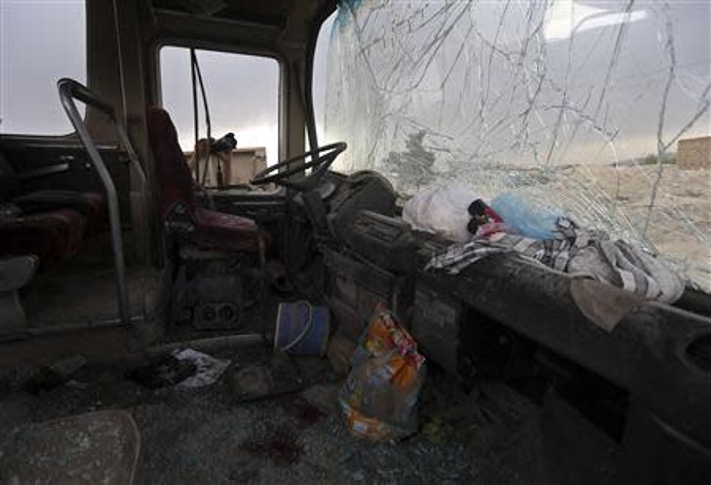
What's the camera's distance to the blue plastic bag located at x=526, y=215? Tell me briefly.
1.77m.

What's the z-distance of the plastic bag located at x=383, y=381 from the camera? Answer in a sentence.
The depth is 1.88m.

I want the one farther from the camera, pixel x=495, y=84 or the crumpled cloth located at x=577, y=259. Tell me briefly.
Pixel x=495, y=84.

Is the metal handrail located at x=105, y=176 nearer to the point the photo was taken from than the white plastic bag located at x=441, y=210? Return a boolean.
false

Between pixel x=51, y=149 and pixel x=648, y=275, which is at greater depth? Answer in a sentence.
Pixel x=51, y=149 lies farther out.

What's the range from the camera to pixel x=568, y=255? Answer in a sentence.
Its depth is about 1.53m.

